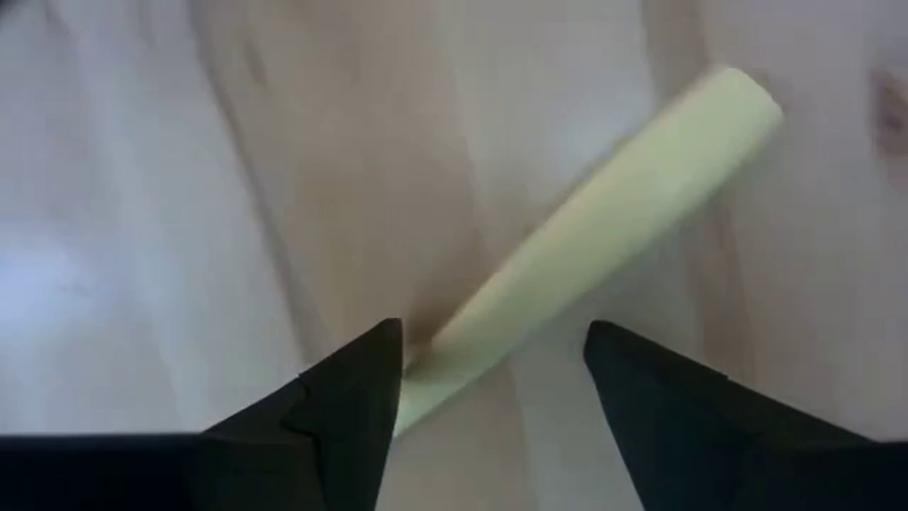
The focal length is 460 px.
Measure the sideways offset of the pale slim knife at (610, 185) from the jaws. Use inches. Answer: Right: 0.8 inches
